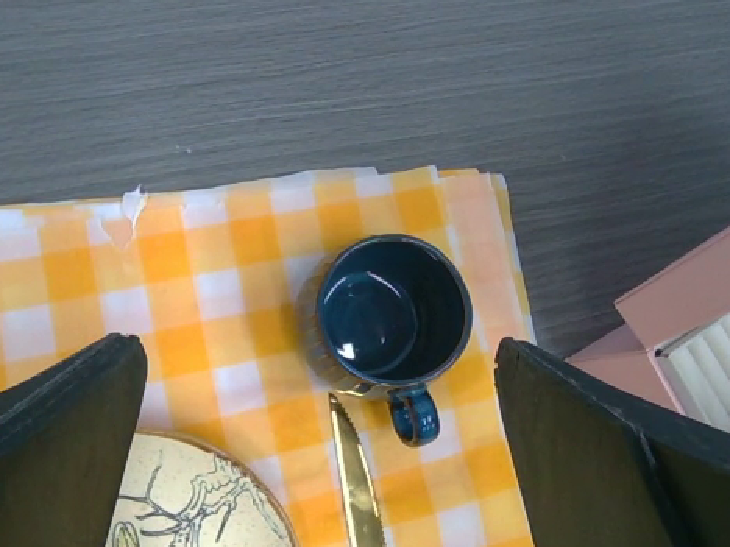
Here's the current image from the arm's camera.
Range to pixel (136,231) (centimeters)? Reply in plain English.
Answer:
The picture puts pixel (136,231) at a depth of 32.6 centimeters.
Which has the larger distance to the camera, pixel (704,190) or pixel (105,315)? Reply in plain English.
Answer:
Between pixel (704,190) and pixel (105,315), the more distant from the lens is pixel (704,190).
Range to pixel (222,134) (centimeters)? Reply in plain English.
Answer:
Pixel (222,134) lies at roughly 35.4 centimeters from the camera.
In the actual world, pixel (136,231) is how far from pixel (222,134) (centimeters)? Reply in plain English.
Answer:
Straight-line distance, pixel (136,231) to pixel (222,134): 7.6 centimeters.
